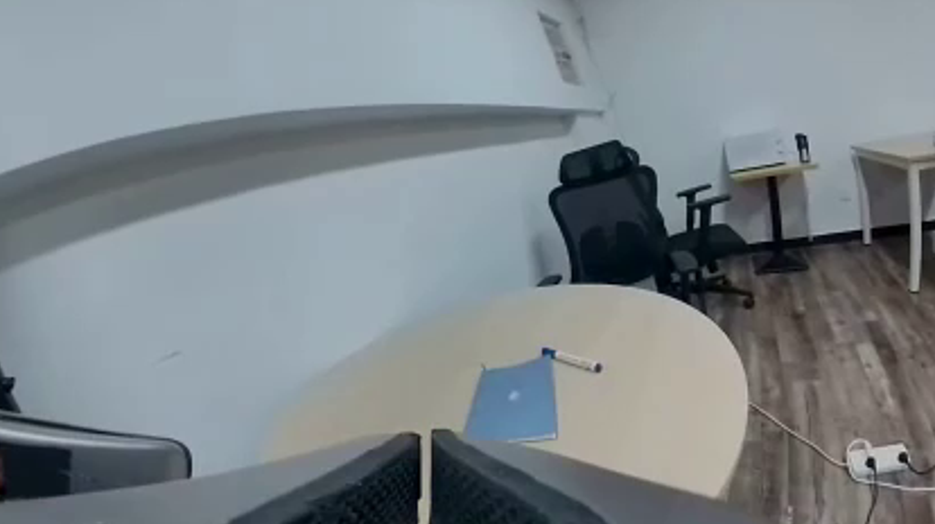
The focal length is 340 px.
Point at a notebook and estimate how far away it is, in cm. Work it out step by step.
Position in the image: (513, 403)
Opposite edges: (472, 401), (556, 395)
Size in the image = sqrt((556 - 472)^2 + (401 - 395)^2) = 84 px
Actual size ≈ 15.2 cm
Distance = focal length * actual size / size in the image = 340 * 15.2 / 84 = 61.5 cm
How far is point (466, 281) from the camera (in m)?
1.486
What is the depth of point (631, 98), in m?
2.674
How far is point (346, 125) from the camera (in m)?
1.151
